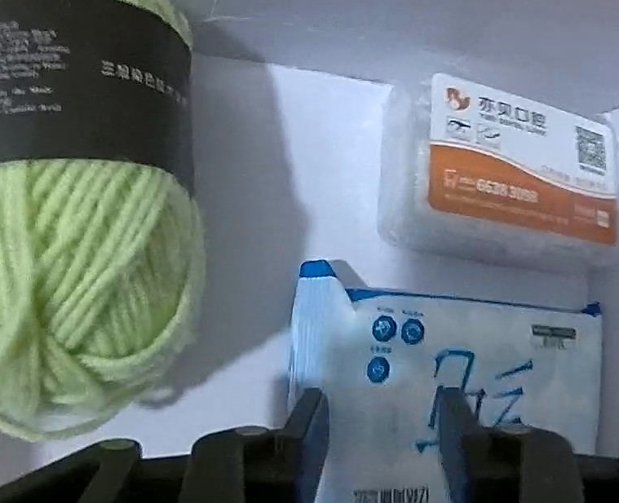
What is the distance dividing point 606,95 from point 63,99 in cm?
18.6

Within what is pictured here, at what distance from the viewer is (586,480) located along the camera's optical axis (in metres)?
0.09

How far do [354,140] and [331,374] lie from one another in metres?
0.08

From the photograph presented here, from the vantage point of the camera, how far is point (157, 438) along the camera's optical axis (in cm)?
17.5

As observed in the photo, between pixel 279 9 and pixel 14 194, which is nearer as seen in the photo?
pixel 14 194

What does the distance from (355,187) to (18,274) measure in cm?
12.6

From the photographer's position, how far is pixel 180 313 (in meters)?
0.13

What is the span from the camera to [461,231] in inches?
7.39

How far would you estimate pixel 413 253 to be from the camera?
0.684 feet

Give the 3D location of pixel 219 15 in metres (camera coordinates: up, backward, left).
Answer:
(0.072, -0.177, 0.029)

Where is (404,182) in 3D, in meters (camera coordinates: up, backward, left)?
(0.022, -0.187, -0.029)

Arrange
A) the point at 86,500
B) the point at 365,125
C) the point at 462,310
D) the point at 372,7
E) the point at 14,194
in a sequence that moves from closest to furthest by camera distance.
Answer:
the point at 86,500 < the point at 14,194 < the point at 372,7 < the point at 462,310 < the point at 365,125

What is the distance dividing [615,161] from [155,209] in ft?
0.56

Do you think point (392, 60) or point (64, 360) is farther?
point (392, 60)

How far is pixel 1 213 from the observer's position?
108mm

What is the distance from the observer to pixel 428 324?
7.23 inches

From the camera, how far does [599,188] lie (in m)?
0.20

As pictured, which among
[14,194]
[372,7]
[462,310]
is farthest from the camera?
[462,310]

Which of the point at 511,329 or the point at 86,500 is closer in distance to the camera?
the point at 86,500

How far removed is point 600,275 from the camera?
22.2cm

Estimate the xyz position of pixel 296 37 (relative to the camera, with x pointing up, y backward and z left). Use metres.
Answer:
(0.069, -0.189, 0.005)

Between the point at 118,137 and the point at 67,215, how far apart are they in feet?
0.07

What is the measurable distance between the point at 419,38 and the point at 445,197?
2.05 inches
